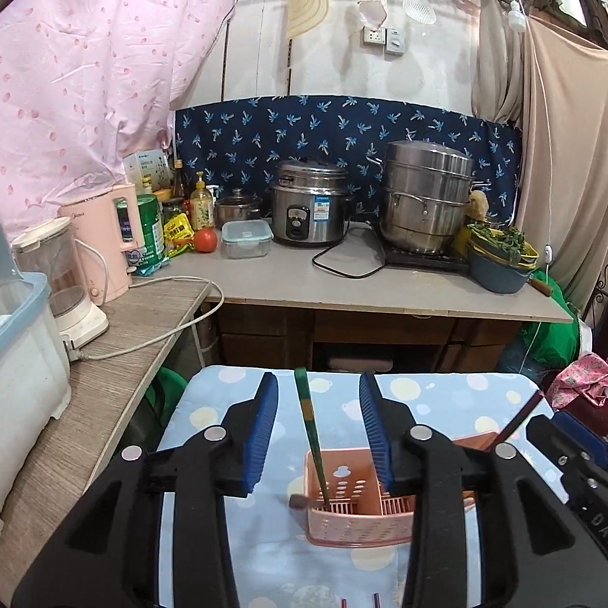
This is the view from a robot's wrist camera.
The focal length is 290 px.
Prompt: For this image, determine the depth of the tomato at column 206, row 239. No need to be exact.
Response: 83 cm

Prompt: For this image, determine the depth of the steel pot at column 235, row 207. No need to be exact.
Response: 97 cm

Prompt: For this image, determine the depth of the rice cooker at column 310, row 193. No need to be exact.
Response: 81 cm

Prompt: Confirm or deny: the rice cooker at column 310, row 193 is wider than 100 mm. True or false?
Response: true

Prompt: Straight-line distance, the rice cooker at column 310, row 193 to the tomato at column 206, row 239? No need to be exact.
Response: 35 cm

